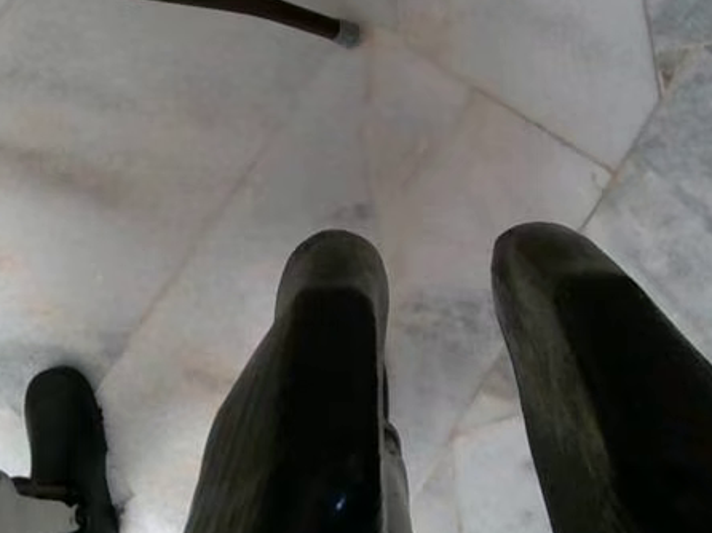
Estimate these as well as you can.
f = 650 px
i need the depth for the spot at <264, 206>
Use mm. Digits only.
648
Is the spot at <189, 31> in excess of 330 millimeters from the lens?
Yes.
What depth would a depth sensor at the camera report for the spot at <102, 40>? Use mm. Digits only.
651
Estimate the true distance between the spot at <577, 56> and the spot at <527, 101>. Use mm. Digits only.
70
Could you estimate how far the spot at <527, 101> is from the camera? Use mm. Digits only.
651
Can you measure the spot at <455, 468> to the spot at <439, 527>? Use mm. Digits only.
59
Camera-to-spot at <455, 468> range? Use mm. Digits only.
650
